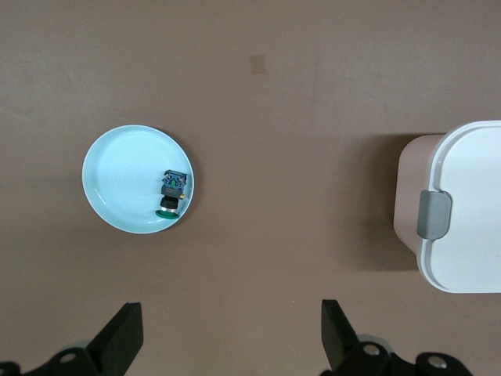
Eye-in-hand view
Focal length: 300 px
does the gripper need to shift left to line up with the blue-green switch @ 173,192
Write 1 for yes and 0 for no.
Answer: 1
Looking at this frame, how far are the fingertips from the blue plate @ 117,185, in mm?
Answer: 430 mm from the fingertips.
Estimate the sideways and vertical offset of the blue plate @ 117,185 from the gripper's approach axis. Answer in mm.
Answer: Move 225 mm left and 41 mm up.
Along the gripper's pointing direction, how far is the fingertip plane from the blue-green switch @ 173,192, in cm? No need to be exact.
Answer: Still 34 cm.
